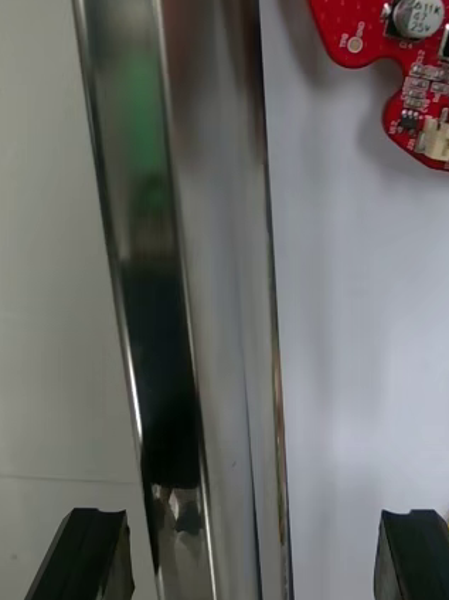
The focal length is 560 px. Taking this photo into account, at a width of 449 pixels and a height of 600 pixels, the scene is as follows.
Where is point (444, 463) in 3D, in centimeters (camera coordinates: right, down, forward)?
(4.8, 3.5, 12.2)

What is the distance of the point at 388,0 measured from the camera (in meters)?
0.079

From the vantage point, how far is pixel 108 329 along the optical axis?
0.408 feet

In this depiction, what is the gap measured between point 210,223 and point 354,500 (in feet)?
0.258

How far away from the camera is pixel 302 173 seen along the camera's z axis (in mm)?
101

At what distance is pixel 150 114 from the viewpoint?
0.073 metres

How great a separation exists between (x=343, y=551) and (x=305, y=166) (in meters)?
0.091

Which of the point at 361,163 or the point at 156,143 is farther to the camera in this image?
the point at 361,163

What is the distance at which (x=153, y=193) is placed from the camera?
0.077 m

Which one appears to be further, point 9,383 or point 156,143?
point 9,383

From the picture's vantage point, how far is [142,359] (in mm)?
87

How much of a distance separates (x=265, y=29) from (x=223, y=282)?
4.4cm

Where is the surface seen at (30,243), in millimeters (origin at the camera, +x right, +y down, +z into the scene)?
(-41, -12, 119)

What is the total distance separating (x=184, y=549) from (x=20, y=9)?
0.101 m

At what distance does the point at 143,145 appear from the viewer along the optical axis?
0.245ft

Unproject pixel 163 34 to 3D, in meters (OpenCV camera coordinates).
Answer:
(-0.008, -0.034, 0.070)

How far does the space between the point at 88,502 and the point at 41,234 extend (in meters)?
0.070

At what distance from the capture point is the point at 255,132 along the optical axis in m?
0.094

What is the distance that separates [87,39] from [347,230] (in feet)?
0.188

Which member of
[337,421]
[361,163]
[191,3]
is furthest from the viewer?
[337,421]

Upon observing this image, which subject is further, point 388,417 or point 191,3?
point 388,417

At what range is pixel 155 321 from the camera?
0.277 feet

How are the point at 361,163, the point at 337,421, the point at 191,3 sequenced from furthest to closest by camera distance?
the point at 337,421, the point at 361,163, the point at 191,3
